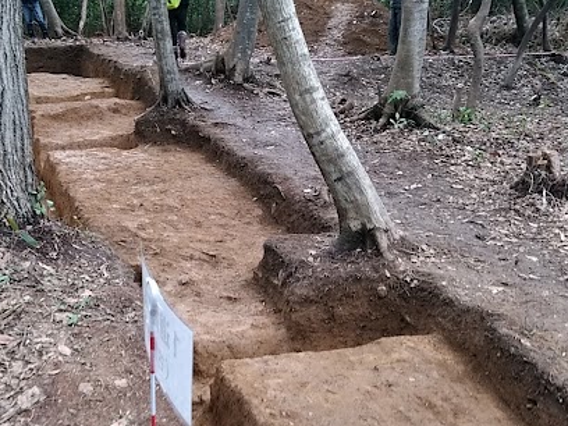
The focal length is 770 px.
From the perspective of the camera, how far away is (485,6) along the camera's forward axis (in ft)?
29.3

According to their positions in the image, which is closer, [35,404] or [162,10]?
[35,404]

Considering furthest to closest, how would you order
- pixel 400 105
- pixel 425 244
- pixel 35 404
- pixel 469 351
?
pixel 400 105 > pixel 425 244 > pixel 469 351 > pixel 35 404

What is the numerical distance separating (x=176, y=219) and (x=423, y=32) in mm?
3718

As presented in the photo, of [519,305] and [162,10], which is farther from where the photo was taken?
[162,10]

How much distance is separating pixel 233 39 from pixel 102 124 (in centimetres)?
219

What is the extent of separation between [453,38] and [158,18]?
5996mm

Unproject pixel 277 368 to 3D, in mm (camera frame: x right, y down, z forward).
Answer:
(-37, 852, 4214)

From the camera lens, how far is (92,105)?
10.2 meters

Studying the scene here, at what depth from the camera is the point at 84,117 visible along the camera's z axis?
9911 mm

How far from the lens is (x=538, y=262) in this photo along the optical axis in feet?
16.9

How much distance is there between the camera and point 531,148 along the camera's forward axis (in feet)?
26.0

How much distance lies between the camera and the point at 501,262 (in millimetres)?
5139

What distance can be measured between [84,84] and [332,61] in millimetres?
3918

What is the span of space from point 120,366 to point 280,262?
1.66m

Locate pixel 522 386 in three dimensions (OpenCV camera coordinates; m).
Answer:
(1.22, 0.89, 4.03)

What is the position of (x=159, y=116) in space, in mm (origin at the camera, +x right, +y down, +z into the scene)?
(-1465, -1137, 8930)

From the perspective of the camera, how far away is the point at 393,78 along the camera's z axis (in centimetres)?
869

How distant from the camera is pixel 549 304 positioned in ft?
14.9

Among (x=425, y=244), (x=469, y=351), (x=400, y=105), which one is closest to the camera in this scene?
(x=469, y=351)

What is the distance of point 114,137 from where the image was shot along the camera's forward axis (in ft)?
29.8

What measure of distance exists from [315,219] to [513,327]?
2.21 meters
